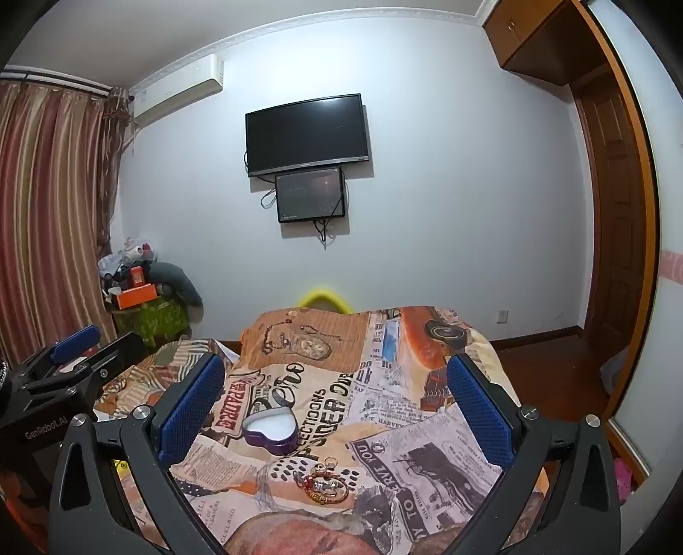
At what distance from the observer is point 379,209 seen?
1.474m

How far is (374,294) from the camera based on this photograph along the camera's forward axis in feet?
5.244

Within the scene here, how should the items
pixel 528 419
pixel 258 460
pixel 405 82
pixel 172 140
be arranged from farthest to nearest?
pixel 172 140, pixel 405 82, pixel 258 460, pixel 528 419

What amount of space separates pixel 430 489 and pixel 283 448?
0.752 ft

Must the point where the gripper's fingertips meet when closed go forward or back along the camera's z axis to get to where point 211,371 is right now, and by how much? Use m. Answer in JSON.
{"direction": "back", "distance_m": 0.029}

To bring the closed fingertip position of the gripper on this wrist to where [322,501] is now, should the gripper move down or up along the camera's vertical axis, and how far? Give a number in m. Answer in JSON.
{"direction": "down", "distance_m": 0.227}

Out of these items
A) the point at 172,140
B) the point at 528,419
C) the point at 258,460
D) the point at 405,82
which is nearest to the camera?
the point at 528,419

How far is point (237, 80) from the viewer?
4.454 feet

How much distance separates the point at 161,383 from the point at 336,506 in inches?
38.84

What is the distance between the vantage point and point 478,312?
1.545m

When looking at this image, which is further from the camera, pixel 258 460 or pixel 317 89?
pixel 317 89

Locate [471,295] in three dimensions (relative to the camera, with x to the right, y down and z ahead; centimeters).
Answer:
(89.0, 8.5, 152.5)

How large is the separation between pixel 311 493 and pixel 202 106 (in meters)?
2.147

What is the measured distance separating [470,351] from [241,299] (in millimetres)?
1454

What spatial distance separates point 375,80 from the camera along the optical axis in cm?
127.5

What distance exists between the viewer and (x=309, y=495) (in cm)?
24.6

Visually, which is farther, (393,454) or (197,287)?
(197,287)

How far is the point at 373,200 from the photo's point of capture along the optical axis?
146.7 centimetres

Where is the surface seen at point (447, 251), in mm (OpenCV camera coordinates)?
(692, -188, 1481)

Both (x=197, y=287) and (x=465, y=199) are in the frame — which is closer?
(x=465, y=199)

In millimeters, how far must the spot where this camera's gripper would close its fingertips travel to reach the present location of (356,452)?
307

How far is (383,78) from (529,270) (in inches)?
62.04

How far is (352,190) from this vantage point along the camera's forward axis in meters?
1.467

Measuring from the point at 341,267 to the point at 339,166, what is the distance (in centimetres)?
59.9

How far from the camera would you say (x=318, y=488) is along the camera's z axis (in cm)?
26.0

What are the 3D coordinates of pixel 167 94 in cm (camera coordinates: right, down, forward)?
(-122.2, -138.9, 128.5)

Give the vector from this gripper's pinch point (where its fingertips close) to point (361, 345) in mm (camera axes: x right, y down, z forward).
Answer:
(93, 168, 707)
